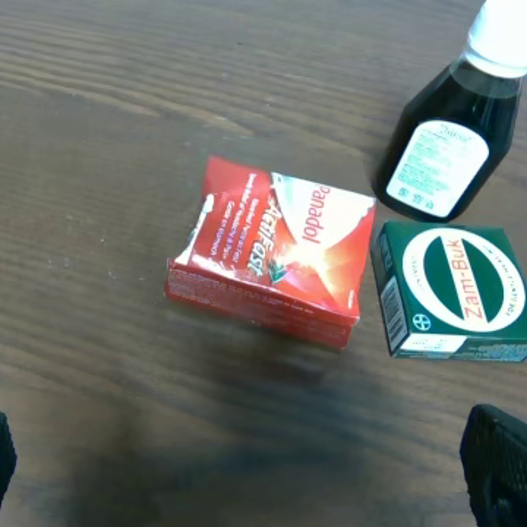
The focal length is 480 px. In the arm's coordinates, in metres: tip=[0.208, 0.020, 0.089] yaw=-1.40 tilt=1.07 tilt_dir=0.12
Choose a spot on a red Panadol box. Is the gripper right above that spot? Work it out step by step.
Red Panadol box: pixel (270, 265)
Where the gripper would land: (198, 509)
Error right in the image ≈ 0.026 m
Error up in the image ≈ 0.091 m
Image right, in the arm's axes = (cos(yaw), sin(yaw)) = (cos(-1.40), sin(-1.40)) = (0.170, -0.985)
Image up, in the arm's axes = (-sin(yaw), cos(yaw)) = (0.985, 0.170)
Move = error right × image right + error up × image up = 0.026 × (0.170, -0.985) + 0.091 × (0.985, 0.170) = (0.094, -0.010) m
New position = tip + move = (0.208, 0.020) + (0.094, -0.010) = (0.302, 0.010) m
Length of the move = √(0.094² + (-0.010)²) = 0.095 m
Lined up (within 0.02 m)? 0.095 ≥ 0.02, so no
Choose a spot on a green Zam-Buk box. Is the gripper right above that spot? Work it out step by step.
Green Zam-Buk box: pixel (458, 302)
Where the gripper would land: (198, 509)
Error right in the image ≈ 0.111 m
Error up in the image ≈ 0.080 m
Image right, in the arm's axes = (cos(yaw), sin(yaw)) = (cos(-1.40), sin(-1.40)) = (0.170, -0.985)
Image up, in the arm's axes = (-sin(yaw), cos(yaw)) = (0.985, 0.170)
Move = error right × image right + error up × image up = 0.111 × (0.170, -0.985) + 0.080 × (0.985, 0.170) = (0.098, -0.096) m
New position = tip + move = (0.208, 0.020) + (0.098, -0.096) = (0.306, -0.076) m
Length of the move = √(0.098² + (-0.096)²) = 0.137 m
Lined up (within 0.02 m)? 0.137 ≥ 0.02, so no
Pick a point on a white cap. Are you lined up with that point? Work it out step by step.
White cap: pixel (517, 24)
Where the gripper would land: (198, 509)
Error right in the image ≈ 0.114 m
Error up in the image ≈ 0.158 m
Image right, in the arm's axes = (cos(yaw), sin(yaw)) = (cos(-1.40), sin(-1.40)) = (0.170, -0.985)
Image up, in the arm's axes = (-sin(yaw), cos(yaw)) = (0.985, 0.170)
Move = error right × image right + error up × image up = 0.114 × (0.170, -0.985) + 0.158 × (0.985, 0.170) = (0.175, -0.085) m
New position = tip + move = (0.208, 0.020) + (0.175, -0.085) = (0.383, -0.065) m
Length of the move = √(0.175² + (-0.085)²) = 0.195 m
Lined up (within 0.02 m)? 0.195 ≥ 0.02, so no
